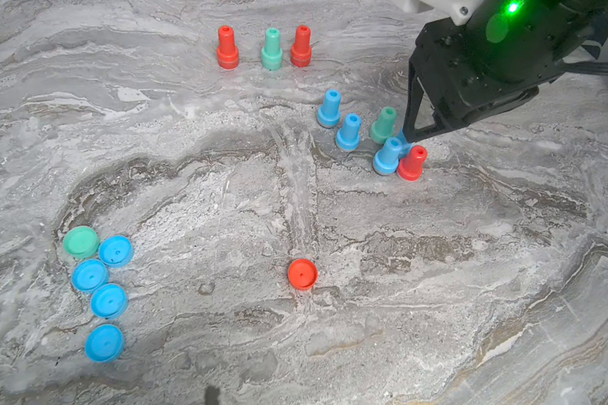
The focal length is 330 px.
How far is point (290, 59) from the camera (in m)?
0.42
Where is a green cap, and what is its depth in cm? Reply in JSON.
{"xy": [381, 131], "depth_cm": 36.4}
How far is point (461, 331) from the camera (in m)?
0.29
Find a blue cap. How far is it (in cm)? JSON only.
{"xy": [106, 339], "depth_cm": 25.6}
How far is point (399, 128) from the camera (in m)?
0.39
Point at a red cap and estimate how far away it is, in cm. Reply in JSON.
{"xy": [226, 33], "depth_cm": 37.9}
